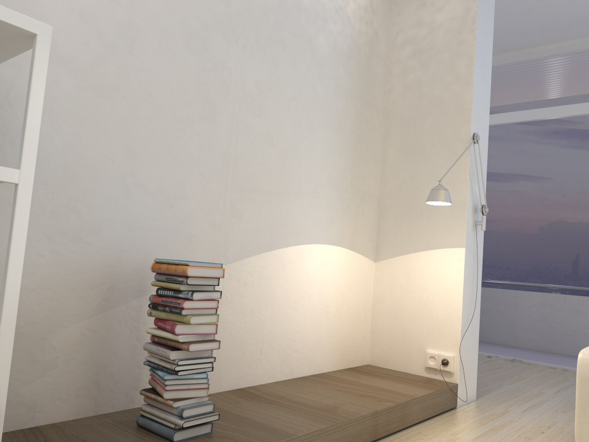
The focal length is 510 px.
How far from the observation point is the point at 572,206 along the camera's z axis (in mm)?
10004

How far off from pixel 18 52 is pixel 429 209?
2.83 m

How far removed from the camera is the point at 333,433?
2345 millimetres

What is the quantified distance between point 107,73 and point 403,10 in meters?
2.71

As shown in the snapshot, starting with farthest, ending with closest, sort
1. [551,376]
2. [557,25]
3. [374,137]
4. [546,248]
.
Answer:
[546,248] → [557,25] → [551,376] → [374,137]

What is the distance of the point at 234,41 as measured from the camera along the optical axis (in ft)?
9.26

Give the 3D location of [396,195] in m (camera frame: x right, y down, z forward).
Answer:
(0.79, -0.20, 3.93)

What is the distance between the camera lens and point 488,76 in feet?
12.7

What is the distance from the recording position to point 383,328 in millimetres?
3869

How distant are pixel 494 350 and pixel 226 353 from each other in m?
4.54

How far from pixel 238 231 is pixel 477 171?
1.81 metres

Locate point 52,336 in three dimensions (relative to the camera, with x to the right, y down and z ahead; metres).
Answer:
(-0.98, 0.47, 2.06)

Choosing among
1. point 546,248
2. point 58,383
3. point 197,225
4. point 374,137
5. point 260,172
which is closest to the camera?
point 58,383

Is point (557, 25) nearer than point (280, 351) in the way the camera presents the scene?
No

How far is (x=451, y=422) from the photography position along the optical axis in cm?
311

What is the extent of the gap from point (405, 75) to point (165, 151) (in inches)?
90.1

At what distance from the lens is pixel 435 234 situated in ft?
12.1

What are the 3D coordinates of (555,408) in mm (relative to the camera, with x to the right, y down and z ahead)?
(1869, 1346, 3655)

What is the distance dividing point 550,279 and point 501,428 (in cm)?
776

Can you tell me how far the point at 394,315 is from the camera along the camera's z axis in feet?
12.5

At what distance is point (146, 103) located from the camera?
239 cm

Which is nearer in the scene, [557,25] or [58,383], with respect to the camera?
[58,383]

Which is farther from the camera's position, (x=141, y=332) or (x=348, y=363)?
(x=348, y=363)
